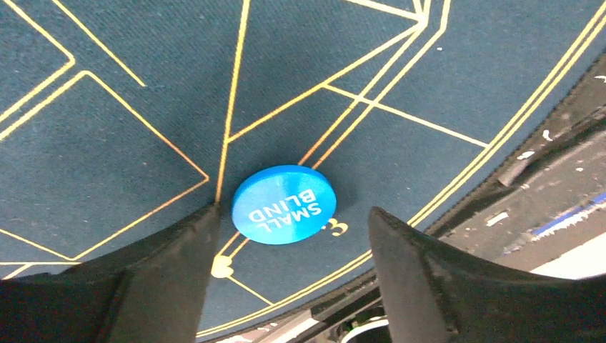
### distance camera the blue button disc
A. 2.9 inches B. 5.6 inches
B

